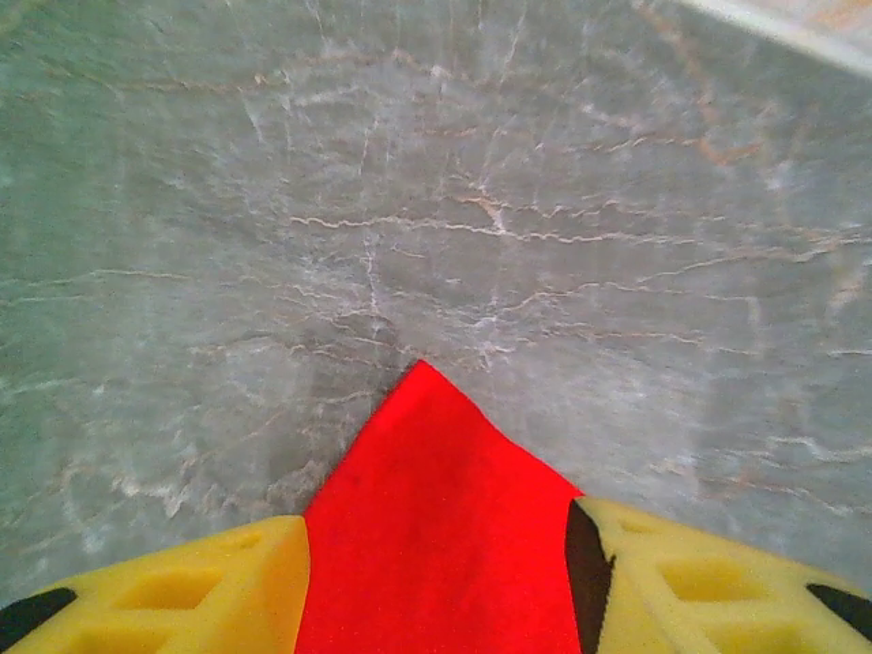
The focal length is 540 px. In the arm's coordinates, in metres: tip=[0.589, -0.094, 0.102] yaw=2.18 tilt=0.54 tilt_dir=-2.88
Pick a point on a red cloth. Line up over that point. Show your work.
Red cloth: at (438, 523)
Where the gripper would land: (389, 450)
Offset right in the image ≈ 0.016 m
Offset up in the image ≈ -0.023 m
Image right, in the arm's axes = (cos(yaw), sin(yaw)) = (cos(2.18), sin(2.18)) = (-0.572, 0.820)
Image up, in the arm's axes = (-sin(yaw), cos(yaw)) = (-0.820, -0.572)
Move = offset right · image right + offset up · image up = 0.016 · (-0.572, 0.820) + (-0.023) · (-0.820, -0.572) = (0.010, 0.026) m
New position = tip + move = (0.589, -0.094) + (0.010, 0.026) = (0.599, -0.068) m
Distance to move = √(0.010² + 0.026²) = 0.028 m
Lined up before moving (within 0.02 m)? 0.028 ≥ 0.02, so no
